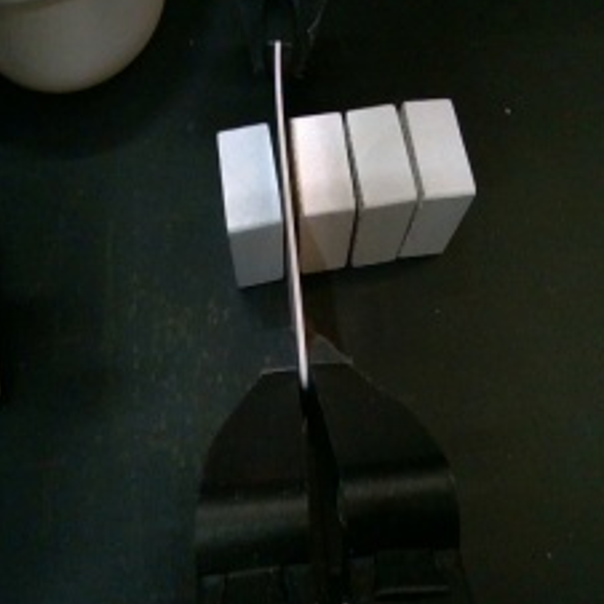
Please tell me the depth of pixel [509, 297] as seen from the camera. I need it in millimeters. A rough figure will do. The depth is 165 millimeters.
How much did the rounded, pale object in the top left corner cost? The photo can't tell me what it cost.
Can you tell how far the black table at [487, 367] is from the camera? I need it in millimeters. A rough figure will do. 157 millimeters or so.
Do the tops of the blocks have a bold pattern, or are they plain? They're plain
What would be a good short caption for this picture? Gripper over a row of pale blocks
